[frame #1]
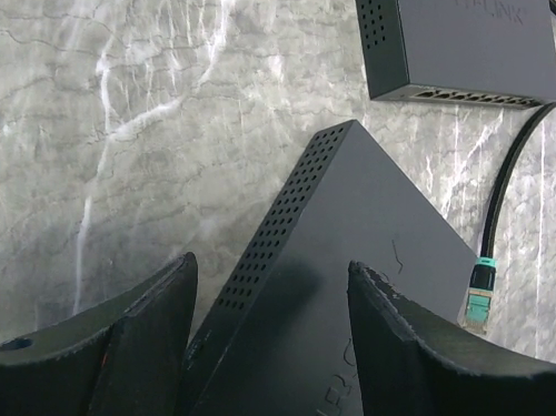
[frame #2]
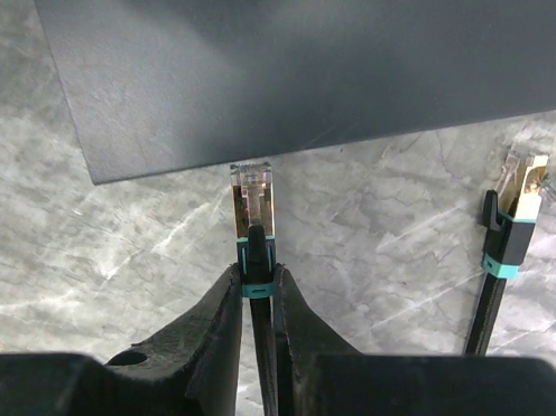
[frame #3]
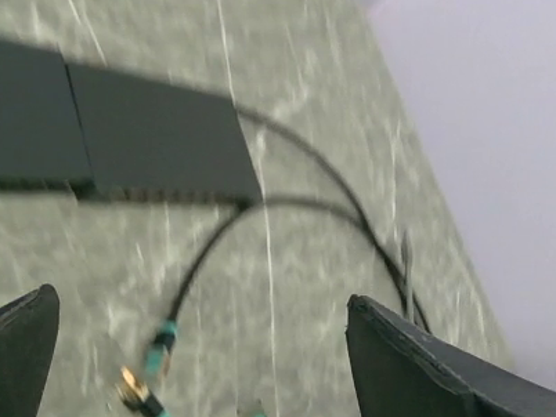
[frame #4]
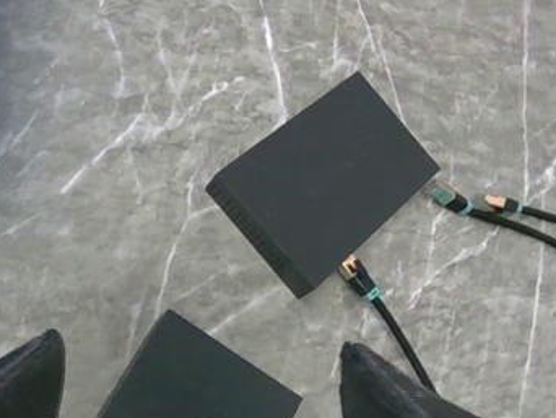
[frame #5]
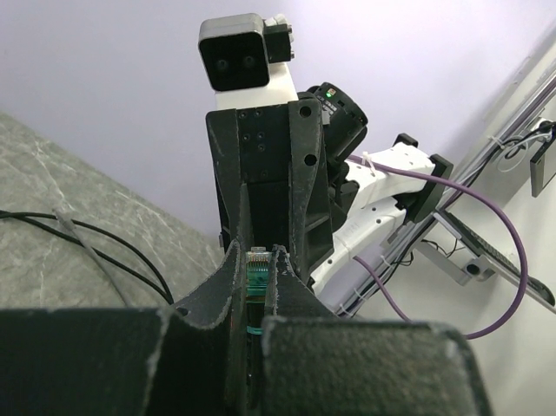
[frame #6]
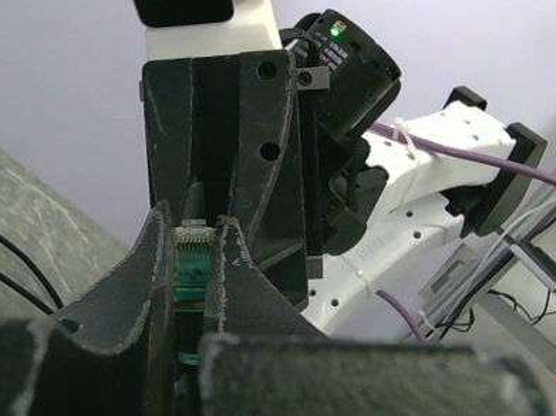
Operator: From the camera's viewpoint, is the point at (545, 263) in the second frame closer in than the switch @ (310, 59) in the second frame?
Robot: No.
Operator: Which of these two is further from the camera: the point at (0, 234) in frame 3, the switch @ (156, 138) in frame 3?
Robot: switch @ (156, 138) in frame 3
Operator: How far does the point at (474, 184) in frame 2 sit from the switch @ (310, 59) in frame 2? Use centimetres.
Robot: 7.5
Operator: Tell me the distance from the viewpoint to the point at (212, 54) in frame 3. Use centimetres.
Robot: 53.2
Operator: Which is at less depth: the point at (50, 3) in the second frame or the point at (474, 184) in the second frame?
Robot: point at (50, 3) in the second frame
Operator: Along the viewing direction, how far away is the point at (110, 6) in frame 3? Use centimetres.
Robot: 45.5
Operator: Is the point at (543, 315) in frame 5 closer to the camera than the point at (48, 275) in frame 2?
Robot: No.
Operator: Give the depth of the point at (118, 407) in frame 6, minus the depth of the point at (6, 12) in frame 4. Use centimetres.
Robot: -37.6
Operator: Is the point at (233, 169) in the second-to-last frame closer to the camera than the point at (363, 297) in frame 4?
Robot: Yes.
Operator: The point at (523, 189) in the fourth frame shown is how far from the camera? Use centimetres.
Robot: 57.2
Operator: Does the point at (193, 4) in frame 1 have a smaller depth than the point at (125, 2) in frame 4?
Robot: Yes.
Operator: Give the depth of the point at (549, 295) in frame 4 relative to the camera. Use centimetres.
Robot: 53.8
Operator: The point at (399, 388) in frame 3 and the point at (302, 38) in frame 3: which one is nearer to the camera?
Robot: point at (399, 388) in frame 3
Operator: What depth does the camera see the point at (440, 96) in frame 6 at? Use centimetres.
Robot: 78.6
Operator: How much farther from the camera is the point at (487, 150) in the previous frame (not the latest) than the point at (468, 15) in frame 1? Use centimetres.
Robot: 50.0
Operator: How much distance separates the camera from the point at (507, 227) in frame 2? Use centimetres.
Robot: 14.3
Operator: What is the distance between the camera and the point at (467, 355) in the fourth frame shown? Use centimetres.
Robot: 47.8
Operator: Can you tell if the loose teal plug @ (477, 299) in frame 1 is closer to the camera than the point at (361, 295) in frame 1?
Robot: No.
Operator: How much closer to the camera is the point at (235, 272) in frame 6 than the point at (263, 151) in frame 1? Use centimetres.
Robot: 7.4
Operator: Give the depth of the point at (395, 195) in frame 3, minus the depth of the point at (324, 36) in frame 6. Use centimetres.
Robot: 40.3
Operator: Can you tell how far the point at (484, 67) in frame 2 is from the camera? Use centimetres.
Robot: 11.4
